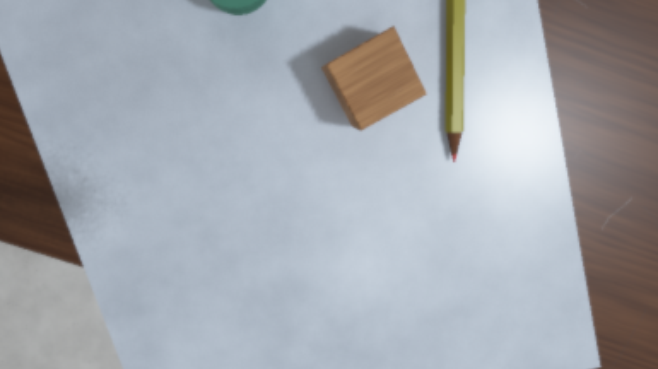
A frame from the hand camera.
Next: the surface at [313, 23] or the surface at [72, 292], which is closer to the camera? Tell me briefly.
It looks like the surface at [313, 23] is nearer.
Next: the cube at [375, 79] or the surface at [310, 236], which is closer to the camera? Tell me briefly.
It looks like the cube at [375, 79] is nearer.
I'd like the distance from the camera to the pencil at [455, 29]. Tell me briefly.
It's about 32.4 centimetres away.
How far are the surface at [481, 294] and the pencil at [455, 29] from each other? Tell me briefly.
Straight line: 16.2 centimetres.
How much more remote from the camera is the surface at [552, 344] than the surface at [159, 12]? Tell me briefly.
About 5.3 centimetres further away.
